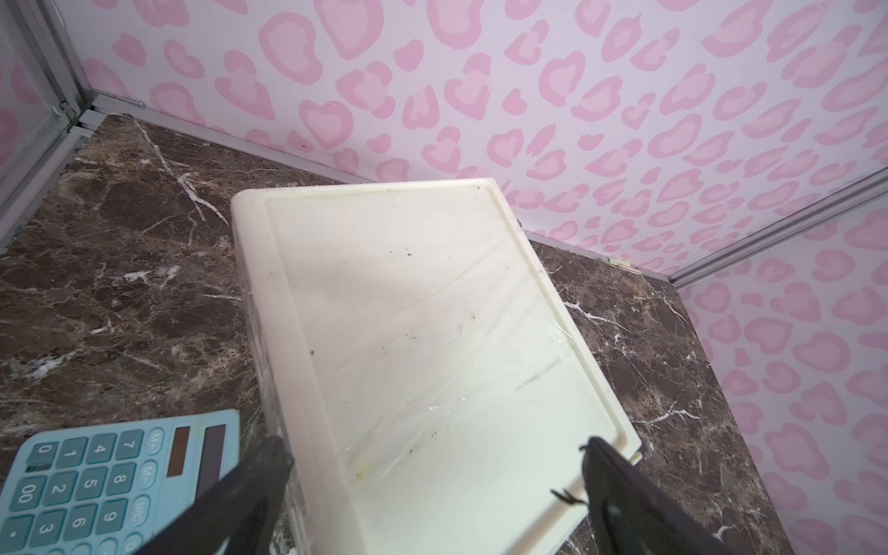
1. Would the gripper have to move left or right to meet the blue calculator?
Left
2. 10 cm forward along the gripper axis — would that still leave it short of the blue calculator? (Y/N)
N
